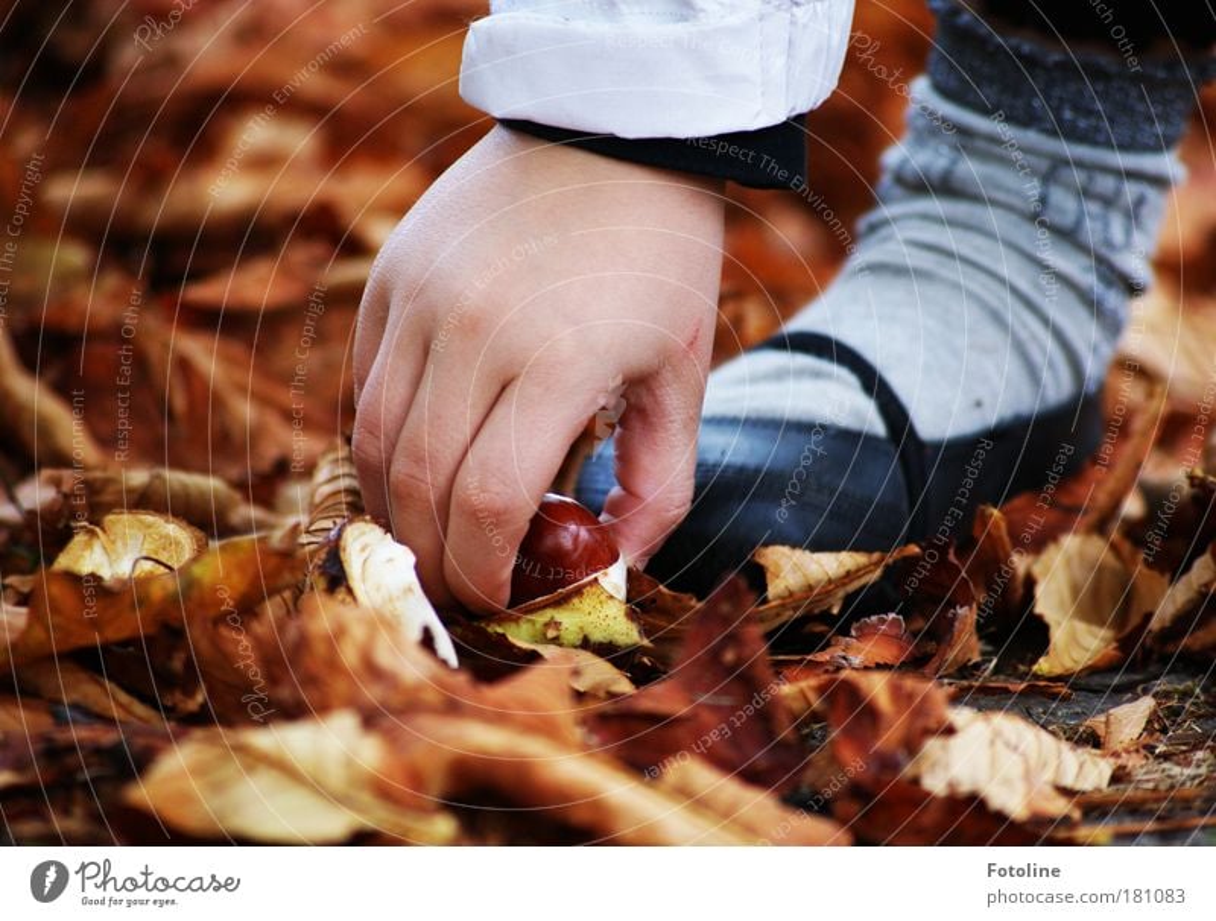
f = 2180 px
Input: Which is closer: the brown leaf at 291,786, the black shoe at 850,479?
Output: The brown leaf.
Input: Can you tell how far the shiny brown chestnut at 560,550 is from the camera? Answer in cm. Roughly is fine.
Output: 52 cm.
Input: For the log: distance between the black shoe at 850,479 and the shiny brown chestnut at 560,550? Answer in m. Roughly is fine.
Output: 0.12 m.
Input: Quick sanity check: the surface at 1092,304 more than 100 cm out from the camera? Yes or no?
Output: No.
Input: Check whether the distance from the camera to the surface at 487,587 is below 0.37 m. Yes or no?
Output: No.
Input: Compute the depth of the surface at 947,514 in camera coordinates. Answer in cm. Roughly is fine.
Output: 64 cm.
